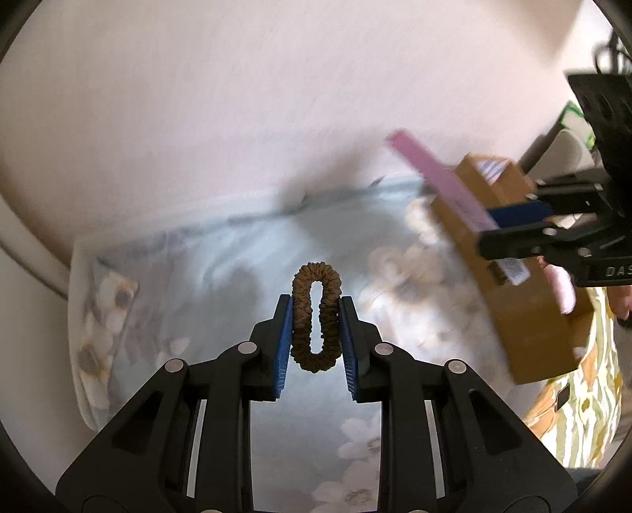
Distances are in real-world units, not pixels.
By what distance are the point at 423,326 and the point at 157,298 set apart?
0.305m

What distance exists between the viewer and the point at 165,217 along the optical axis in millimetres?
250

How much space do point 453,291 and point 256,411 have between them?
27.8 cm

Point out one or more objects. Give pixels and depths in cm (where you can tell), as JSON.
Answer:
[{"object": "open cardboard box", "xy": [525, 316]}, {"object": "floral cloth", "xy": [221, 268], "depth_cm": 25.9}, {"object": "brown hair tie", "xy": [316, 271]}]

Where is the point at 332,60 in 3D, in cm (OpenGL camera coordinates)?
(1.5, 17.7, -17.7)

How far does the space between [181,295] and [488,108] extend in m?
0.522

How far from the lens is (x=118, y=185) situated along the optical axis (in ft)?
0.621

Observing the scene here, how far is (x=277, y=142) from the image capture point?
0.240 metres

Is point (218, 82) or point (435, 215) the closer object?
point (218, 82)

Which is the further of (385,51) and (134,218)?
(134,218)

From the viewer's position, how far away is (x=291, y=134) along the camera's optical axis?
0.781ft

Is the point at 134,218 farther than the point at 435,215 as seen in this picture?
No

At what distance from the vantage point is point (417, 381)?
6.0cm

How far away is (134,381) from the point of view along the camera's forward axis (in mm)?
171

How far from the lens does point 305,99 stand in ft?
0.680

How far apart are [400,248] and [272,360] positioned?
0.891 ft

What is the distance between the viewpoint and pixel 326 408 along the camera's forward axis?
19.8 centimetres

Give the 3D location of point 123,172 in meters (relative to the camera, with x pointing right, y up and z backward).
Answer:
(-0.195, 0.079, -0.182)
